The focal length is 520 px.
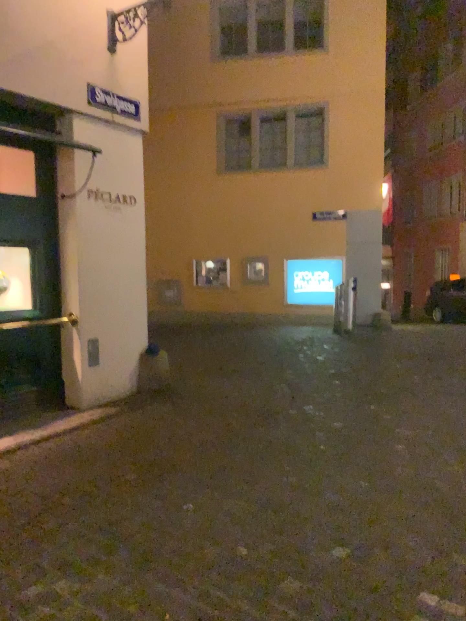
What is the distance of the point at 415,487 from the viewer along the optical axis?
3326 mm

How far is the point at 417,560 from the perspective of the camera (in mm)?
2535

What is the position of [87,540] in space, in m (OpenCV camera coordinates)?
(-0.79, 1.30, 2.83)

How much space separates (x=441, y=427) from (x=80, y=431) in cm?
316

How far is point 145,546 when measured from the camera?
2.75 meters

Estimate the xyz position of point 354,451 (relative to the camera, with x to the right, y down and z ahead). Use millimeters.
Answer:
(946, 1141, 4008)

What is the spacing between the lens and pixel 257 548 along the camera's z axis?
8.81ft

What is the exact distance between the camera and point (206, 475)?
3.65 m

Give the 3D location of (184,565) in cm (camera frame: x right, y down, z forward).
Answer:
(-23, 129, 255)

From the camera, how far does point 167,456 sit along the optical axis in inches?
159

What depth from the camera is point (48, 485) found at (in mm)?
3545

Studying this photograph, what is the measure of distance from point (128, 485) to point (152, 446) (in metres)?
0.74

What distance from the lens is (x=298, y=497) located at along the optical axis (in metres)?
3.26

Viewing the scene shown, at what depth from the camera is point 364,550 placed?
2.63m
